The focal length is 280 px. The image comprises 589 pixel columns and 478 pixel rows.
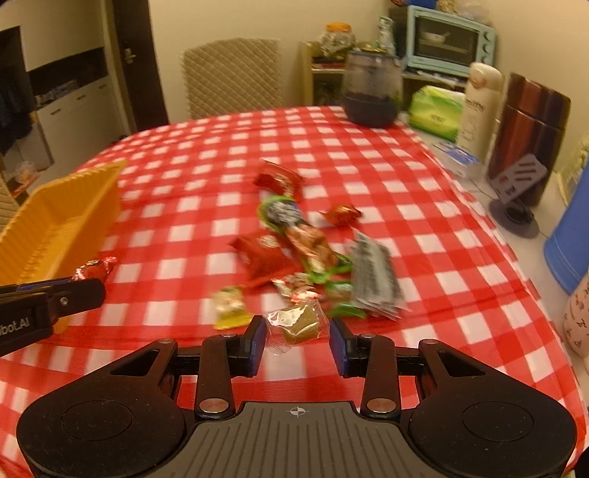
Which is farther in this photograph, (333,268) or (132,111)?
(132,111)

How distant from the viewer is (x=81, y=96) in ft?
6.046

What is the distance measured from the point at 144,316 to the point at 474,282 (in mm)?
317

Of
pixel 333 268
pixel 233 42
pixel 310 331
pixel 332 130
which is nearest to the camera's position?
pixel 310 331

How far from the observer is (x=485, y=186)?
376 mm

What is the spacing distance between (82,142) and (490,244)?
291.7 cm

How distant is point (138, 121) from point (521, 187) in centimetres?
357.8

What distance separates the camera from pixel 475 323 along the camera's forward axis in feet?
0.674

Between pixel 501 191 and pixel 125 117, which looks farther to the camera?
pixel 125 117

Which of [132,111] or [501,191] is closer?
[501,191]

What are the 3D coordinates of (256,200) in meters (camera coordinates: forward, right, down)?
(0.353, -0.048, -0.049)

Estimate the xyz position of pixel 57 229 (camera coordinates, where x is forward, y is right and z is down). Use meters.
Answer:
(0.343, -0.383, -0.022)

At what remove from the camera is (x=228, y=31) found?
1.088 meters

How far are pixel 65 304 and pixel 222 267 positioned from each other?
0.546 feet

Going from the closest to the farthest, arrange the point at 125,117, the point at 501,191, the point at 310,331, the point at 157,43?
the point at 310,331, the point at 501,191, the point at 157,43, the point at 125,117

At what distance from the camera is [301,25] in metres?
1.086

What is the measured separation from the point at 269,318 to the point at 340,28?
1310 mm

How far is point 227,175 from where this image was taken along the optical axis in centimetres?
40.3

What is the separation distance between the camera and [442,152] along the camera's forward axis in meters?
0.402

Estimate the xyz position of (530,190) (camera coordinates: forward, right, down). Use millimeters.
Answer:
(318, 357, -81)

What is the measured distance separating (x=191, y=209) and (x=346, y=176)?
0.697ft

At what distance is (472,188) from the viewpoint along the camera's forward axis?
14.65 inches

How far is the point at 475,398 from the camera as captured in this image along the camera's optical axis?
0.165 feet
